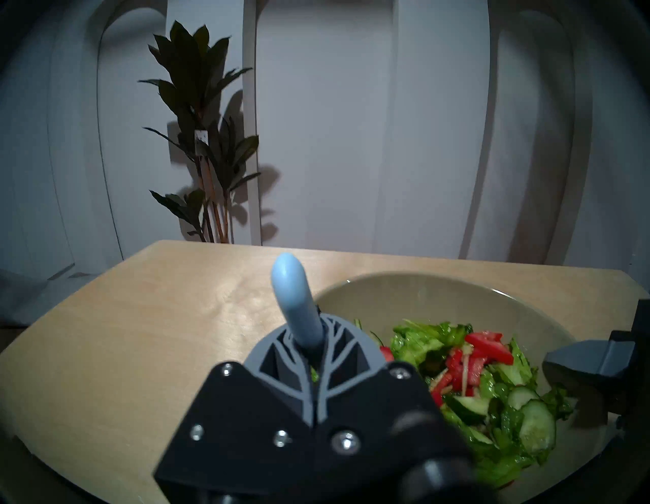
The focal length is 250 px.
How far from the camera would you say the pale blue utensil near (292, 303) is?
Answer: Estimated at 8.5 centimetres.
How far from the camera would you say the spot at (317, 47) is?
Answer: Estimated at 126.3 centimetres.
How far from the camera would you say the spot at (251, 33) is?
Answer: Estimated at 120.5 centimetres.
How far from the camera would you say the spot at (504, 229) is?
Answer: Estimated at 153.6 centimetres.
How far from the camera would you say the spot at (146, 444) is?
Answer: Estimated at 16.0 centimetres.
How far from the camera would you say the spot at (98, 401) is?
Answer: Estimated at 18.5 centimetres.
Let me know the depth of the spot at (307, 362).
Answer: It's about 9.2 centimetres away.
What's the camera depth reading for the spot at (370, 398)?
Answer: Depth: 6.4 centimetres.
